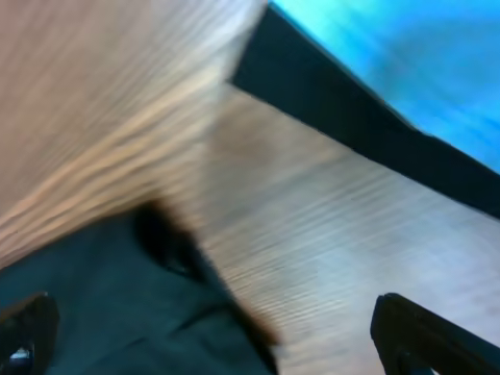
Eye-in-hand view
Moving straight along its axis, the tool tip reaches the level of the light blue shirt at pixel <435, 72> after 56 millimeters.
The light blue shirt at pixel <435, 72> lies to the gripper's right.
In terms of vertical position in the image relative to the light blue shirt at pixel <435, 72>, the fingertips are further down.
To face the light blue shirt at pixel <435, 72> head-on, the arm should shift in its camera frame up.
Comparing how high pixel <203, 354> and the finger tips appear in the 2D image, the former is lower.
